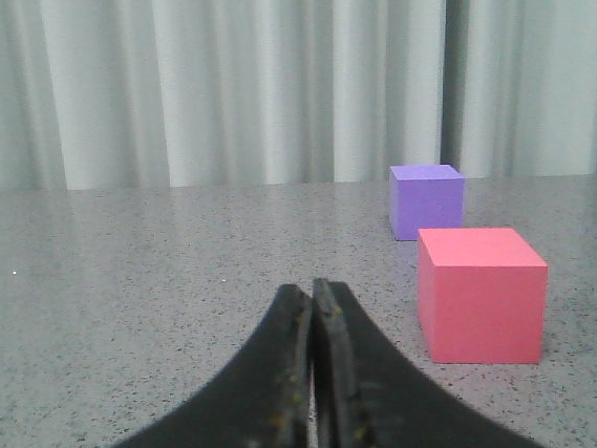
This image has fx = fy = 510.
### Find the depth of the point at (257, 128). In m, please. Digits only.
0.715

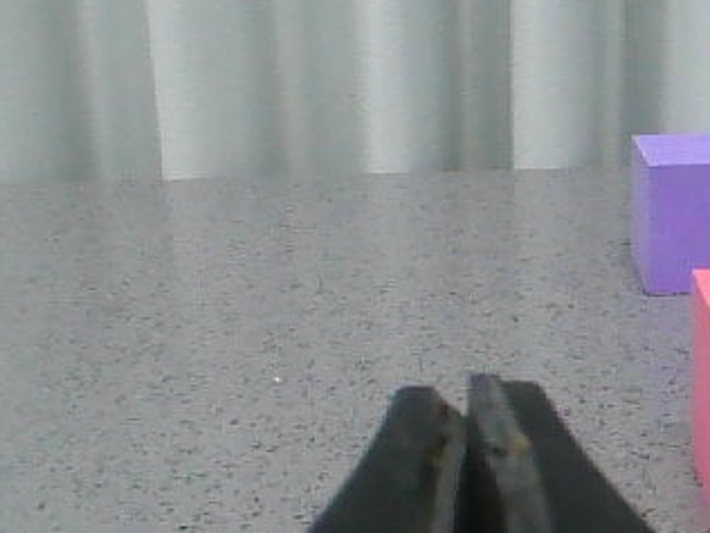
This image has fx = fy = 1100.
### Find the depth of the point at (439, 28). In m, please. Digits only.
0.708

